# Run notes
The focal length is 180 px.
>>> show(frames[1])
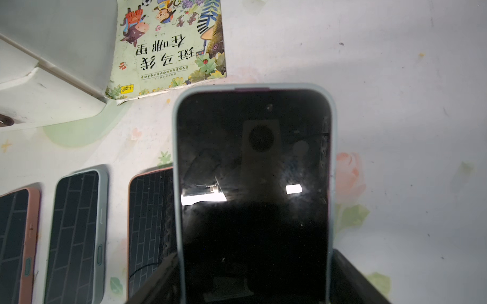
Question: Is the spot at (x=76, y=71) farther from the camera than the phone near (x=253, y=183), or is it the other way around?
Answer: spot at (x=76, y=71)

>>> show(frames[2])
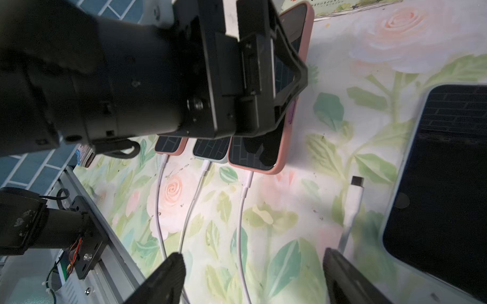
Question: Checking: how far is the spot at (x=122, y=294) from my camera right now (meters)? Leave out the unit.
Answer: 0.256

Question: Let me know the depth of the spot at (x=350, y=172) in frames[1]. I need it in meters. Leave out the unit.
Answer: 0.176

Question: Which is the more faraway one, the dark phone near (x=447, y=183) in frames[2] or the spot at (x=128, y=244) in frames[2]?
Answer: spot at (x=128, y=244) in frames[2]

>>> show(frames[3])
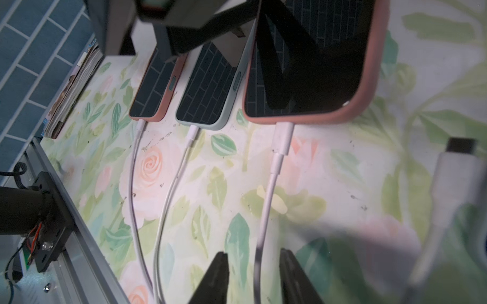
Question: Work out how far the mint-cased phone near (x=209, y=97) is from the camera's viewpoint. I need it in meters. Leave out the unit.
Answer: 0.198

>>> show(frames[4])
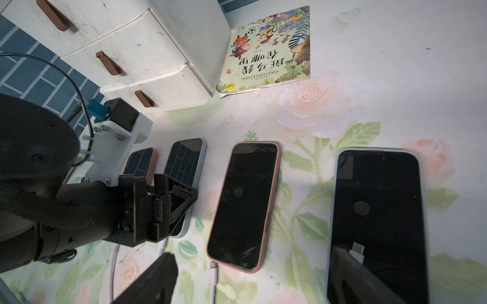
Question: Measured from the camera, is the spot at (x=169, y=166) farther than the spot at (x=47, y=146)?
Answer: Yes

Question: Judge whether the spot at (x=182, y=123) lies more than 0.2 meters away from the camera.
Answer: Yes

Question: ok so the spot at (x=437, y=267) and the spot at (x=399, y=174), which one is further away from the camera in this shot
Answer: spot at (x=399, y=174)

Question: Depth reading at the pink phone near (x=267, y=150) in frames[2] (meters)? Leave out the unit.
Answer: 0.159

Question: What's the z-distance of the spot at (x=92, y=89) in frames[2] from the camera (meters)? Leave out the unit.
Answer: 0.069

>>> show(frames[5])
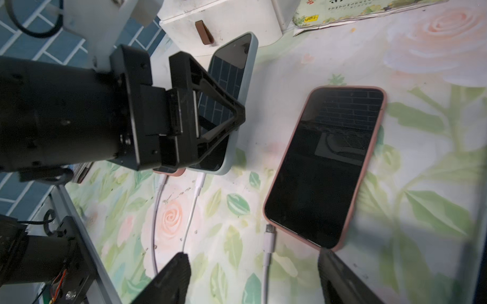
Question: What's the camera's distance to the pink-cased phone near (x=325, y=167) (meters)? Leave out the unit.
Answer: 0.164

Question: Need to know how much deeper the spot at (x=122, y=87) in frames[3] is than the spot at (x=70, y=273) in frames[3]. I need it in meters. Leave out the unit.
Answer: 0.103

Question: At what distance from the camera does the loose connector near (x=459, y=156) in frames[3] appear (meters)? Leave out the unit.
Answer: 0.069

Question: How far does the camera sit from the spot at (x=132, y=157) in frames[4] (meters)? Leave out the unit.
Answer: 0.372

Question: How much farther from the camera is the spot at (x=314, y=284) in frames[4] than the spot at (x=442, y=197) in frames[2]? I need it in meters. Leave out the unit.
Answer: 0.042

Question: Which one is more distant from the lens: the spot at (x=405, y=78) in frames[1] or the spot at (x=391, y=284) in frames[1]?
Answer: spot at (x=405, y=78) in frames[1]

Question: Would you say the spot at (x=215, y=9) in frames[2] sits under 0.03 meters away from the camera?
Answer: No

